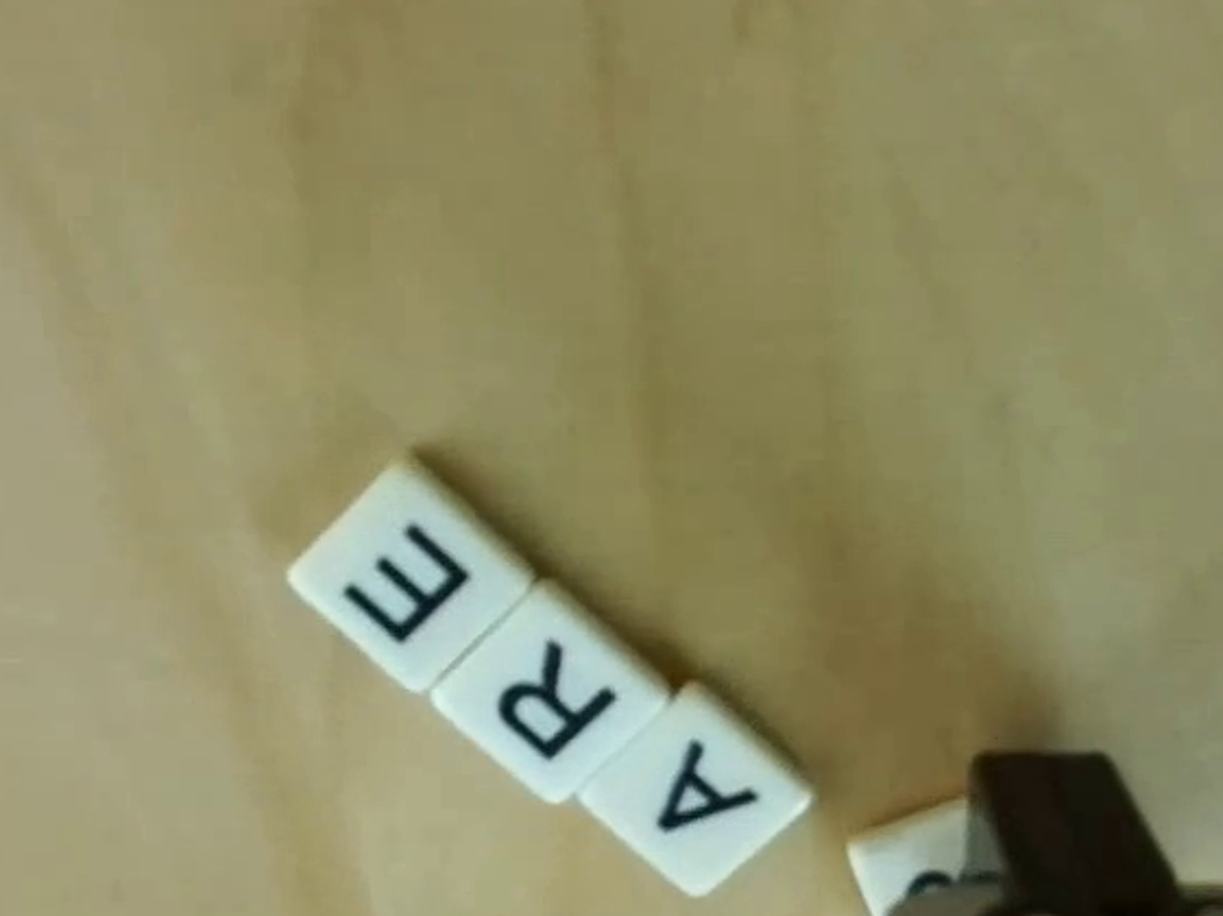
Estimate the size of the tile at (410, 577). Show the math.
Actual size: about 1.8 cm
Endpoints: (346, 513), (476, 643)
Size in pixels = sqrt((476 - 346)^2 + (643 - 513)^2) = 184 px
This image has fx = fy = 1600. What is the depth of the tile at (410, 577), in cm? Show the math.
Distance from the camera = focal length * actual size / size in pixels = 1600 * 1.8 / 184 = 15.7 cm
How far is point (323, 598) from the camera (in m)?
0.16
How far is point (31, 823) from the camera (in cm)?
17.7
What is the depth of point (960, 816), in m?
0.17
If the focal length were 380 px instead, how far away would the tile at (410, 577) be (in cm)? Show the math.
Distance from the camera = focal length * actual size / size in pixels = 380 * 1.8 / 184 = 3.7 cm
